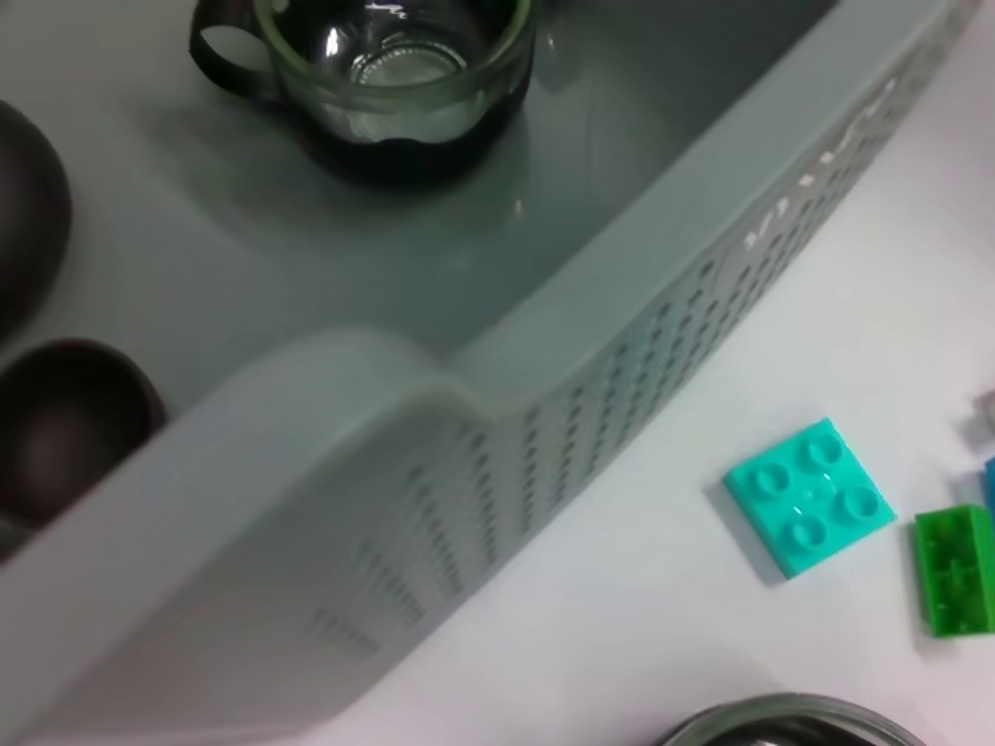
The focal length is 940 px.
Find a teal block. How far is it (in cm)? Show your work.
Position in the image: (806, 496)
Endpoints: (777, 444), (840, 549)
Apparent size = √((840 - 777)² + (549 - 444)²) = 122 px
Physical size ≈ 3.0 cm
Distance from the camera = focal length · physical size / apparent size = 940 · 3.0 / 122 = 23.1 cm
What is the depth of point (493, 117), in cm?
27.6
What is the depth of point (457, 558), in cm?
17.9
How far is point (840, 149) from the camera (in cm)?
18.1
